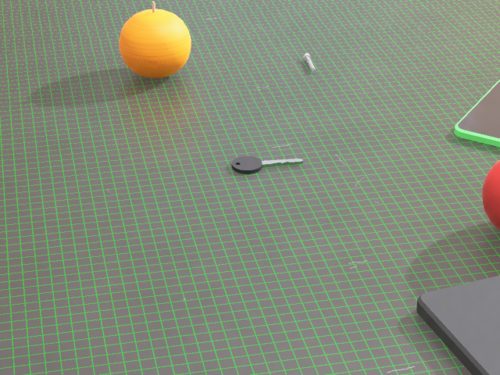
Operator: Camera distance of the key at (257, 165)?
A. 7 inches
B. 35 inches
C. 12 inches
D. 21 inches
Robot: B
Operator: Camera distance of the spot at (146, 249)?
A. 7 inches
B. 19 inches
C. 11 inches
D. 31 inches
Robot: D
Operator: Camera distance of the spot at (479, 370)?
A. 12 inches
B. 5 inches
C. 26 inches
D. 57 inches
Robot: C
